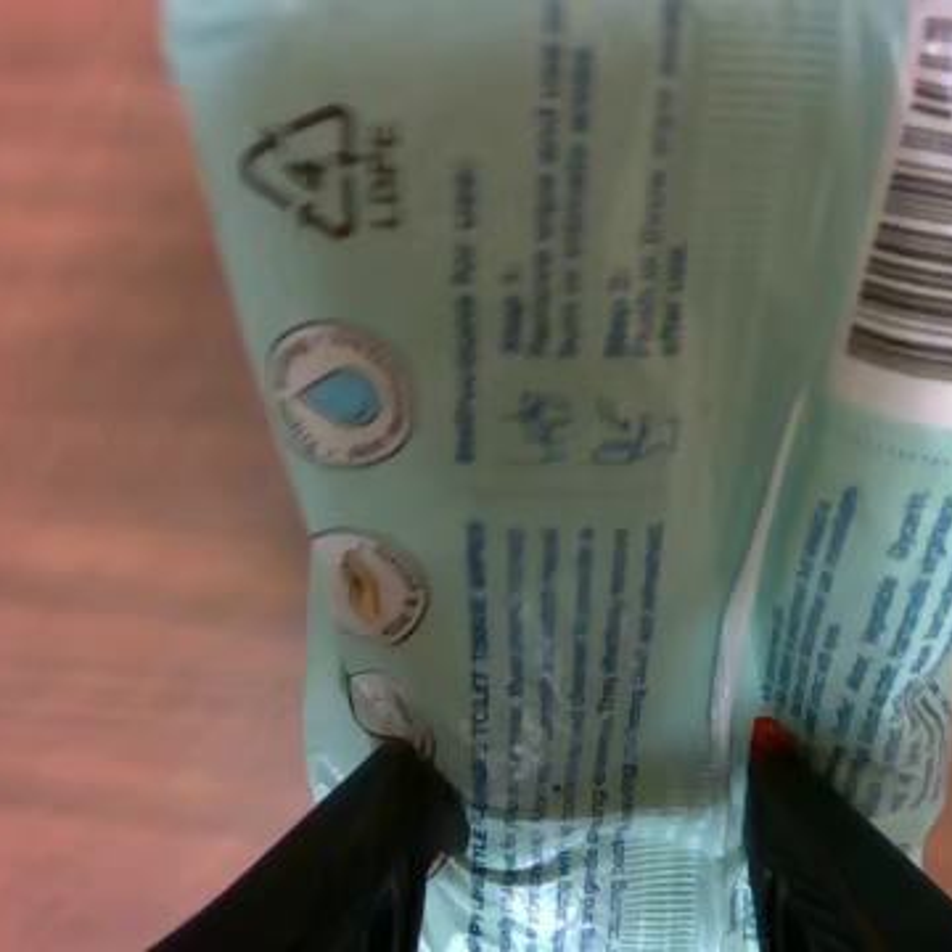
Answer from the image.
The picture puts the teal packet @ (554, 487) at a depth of 8.1 centimetres.
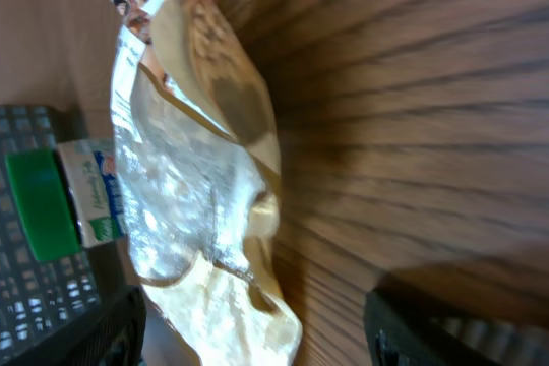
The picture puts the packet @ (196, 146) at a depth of 11.3 centimetres.
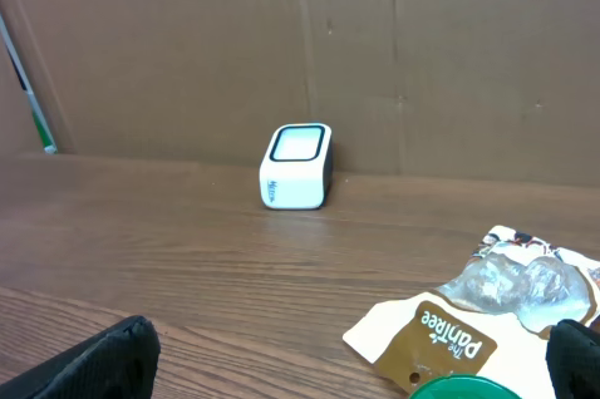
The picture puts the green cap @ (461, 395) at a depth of 19.1 centimetres.
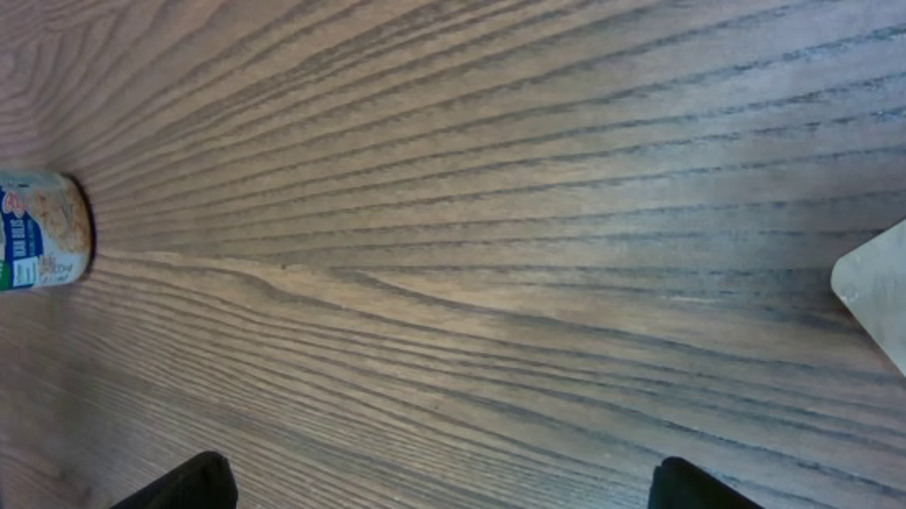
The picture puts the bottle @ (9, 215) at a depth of 26.9 centimetres.
